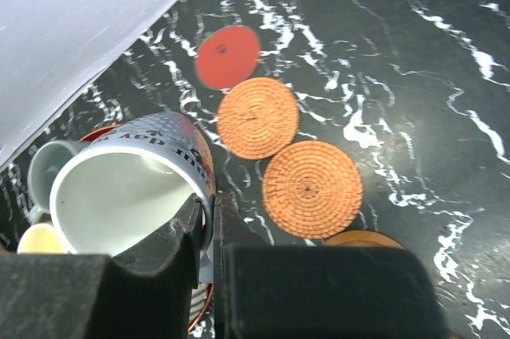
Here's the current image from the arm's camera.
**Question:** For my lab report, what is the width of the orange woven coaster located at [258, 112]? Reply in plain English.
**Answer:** Just about 9.9 cm.

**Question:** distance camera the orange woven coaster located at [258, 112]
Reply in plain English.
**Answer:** That's 38.3 cm.

